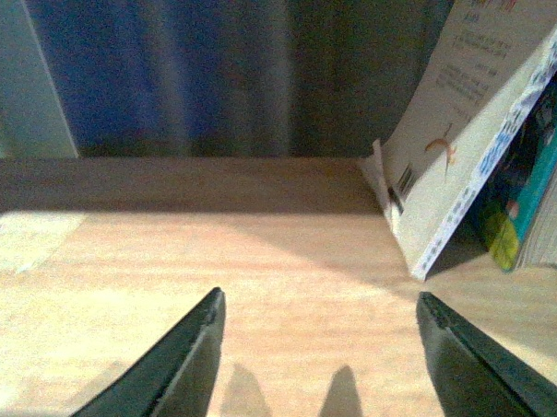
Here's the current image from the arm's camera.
What's the lateral misalignment of the leaning softcover at pixel (454, 138) relative to the jaws? Give it in centimeters. Number only. Count right as positive. +9.0
What's the lateral misalignment of the teal book at pixel (542, 184) relative to the jaws? Give it in centimeters. Number only. Count right as positive. +13.1
For the leaning softcover at pixel (454, 138), give the up-or-down offset from the gripper's boresight in the wrist image. Give it in centimeters. Number only. Positive means up. +0.6
Does the TCP fall short of the leaning softcover at pixel (454, 138) after 20 cm along its heading? True or false? False.
